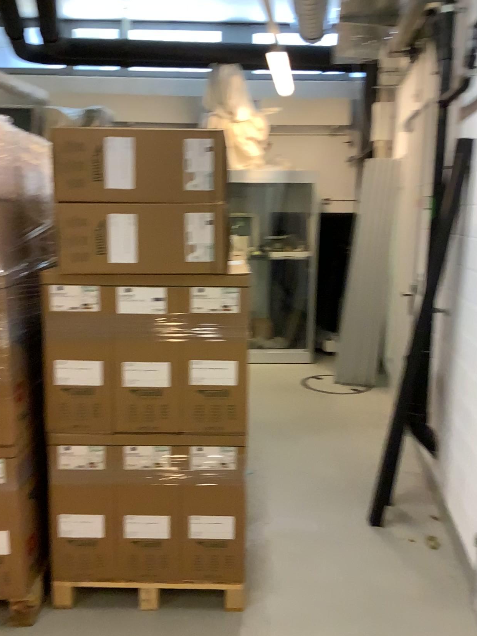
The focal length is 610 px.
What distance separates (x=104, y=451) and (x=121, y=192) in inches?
38.9

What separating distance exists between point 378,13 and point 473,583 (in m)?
3.62

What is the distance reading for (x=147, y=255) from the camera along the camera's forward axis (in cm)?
222

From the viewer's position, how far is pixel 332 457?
399 cm

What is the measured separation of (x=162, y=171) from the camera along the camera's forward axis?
217 cm

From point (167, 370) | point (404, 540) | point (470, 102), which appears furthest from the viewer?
point (404, 540)

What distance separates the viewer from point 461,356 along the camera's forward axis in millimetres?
2951

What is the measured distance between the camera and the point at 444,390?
3346 millimetres

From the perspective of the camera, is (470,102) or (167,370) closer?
(167,370)

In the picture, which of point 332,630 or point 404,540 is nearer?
point 332,630

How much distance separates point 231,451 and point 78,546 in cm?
73

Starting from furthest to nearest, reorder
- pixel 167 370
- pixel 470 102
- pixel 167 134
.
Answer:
pixel 470 102 > pixel 167 370 > pixel 167 134

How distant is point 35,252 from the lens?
231 centimetres

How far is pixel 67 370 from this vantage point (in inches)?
90.9

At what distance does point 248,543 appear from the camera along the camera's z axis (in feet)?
9.68

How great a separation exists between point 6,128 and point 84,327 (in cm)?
78

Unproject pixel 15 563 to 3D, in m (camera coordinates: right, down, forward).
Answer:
(-0.85, 0.94, 2.32)

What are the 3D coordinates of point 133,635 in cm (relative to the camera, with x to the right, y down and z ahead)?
(-40, 121, 232)

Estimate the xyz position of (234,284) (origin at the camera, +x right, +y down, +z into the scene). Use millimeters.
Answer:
(-17, -126, 2295)

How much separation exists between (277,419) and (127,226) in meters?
2.81

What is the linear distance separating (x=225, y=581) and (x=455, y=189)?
2229 mm

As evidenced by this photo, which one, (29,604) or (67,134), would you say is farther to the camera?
(29,604)

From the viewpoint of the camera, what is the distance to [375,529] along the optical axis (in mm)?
3102
